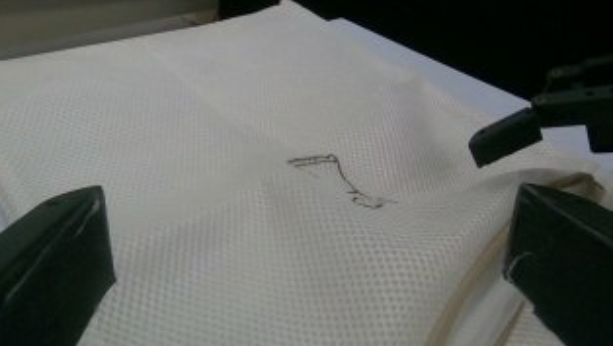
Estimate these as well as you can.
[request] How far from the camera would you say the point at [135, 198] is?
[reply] The image puts the point at [135, 198] at a depth of 25.0 centimetres.
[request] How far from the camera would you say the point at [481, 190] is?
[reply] The image puts the point at [481, 190] at a depth of 29.8 centimetres.
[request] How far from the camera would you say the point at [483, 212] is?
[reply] The image puts the point at [483, 212] at a depth of 26.5 centimetres.
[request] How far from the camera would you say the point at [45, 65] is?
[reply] The image puts the point at [45, 65] at a depth of 34.4 centimetres.
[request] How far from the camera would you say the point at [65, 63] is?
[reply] The image puts the point at [65, 63] at a depth of 35.2 centimetres.
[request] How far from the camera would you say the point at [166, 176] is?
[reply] The image puts the point at [166, 176] at a depth of 27.1 centimetres.
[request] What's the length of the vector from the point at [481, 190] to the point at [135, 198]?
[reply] A string stretched from the point at [481, 190] to the point at [135, 198] would measure 22.7 centimetres.
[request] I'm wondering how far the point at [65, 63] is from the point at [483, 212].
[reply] Between the point at [483, 212] and the point at [65, 63], the distance is 34.9 centimetres.
